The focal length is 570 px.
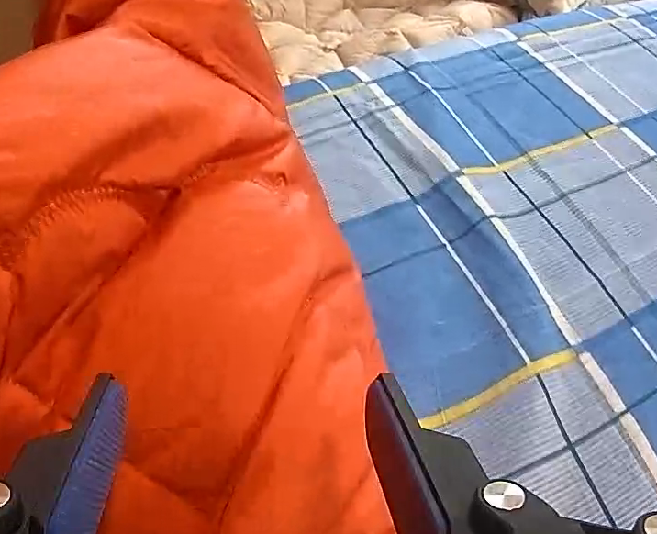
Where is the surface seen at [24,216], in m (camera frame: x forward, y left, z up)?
(0.117, 0.069, 0.012)

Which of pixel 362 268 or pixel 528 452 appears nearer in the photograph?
pixel 528 452

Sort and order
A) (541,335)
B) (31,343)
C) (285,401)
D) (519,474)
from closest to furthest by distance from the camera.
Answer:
(31,343) → (285,401) → (519,474) → (541,335)

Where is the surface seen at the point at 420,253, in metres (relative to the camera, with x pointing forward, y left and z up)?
(0.365, -0.060, 0.008)

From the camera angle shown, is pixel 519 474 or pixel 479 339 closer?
pixel 519 474

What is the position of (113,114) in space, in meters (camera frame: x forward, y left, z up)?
(0.136, 0.055, 0.040)

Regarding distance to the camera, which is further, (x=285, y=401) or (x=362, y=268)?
(x=362, y=268)

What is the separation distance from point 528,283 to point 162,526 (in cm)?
27.3

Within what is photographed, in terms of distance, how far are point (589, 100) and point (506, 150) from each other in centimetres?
11.5

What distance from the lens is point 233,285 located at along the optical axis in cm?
15.2

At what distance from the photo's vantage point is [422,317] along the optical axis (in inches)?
12.98

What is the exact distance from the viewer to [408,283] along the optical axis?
34.9 centimetres

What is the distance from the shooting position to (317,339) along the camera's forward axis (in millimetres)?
164

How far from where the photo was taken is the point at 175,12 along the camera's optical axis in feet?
0.549

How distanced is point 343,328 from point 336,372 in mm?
19

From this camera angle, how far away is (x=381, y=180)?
41.6 centimetres

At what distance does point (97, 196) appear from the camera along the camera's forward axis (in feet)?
0.436

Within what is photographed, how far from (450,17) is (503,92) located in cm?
32.8

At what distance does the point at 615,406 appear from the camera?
274 mm

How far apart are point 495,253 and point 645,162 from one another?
0.167 meters

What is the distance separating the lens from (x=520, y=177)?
0.403 metres

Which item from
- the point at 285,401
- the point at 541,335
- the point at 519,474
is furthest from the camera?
the point at 541,335

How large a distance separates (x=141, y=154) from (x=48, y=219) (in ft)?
0.108
